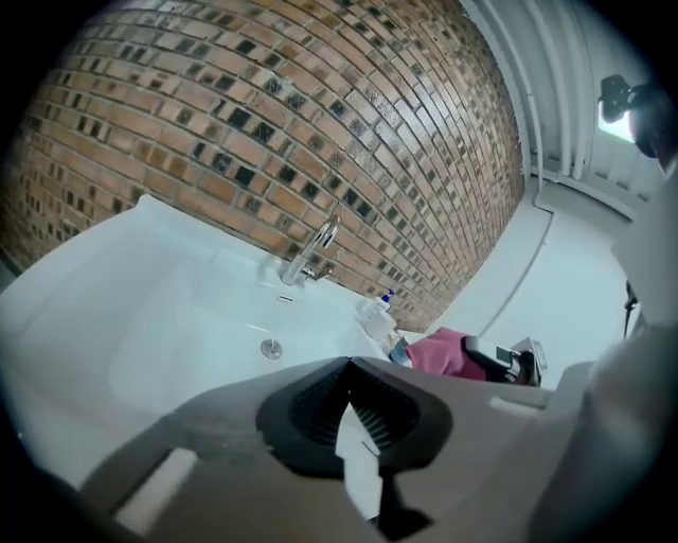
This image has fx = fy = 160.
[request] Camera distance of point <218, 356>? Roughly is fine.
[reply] 11 inches
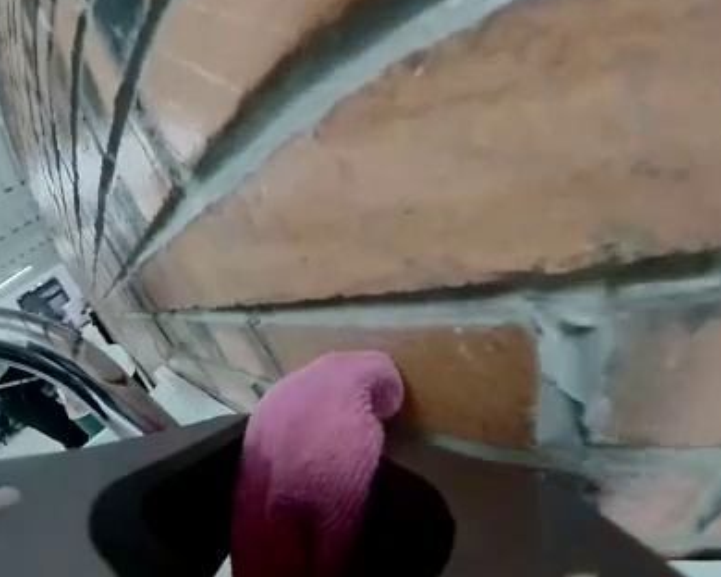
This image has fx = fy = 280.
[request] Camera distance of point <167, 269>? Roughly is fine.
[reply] 6 inches
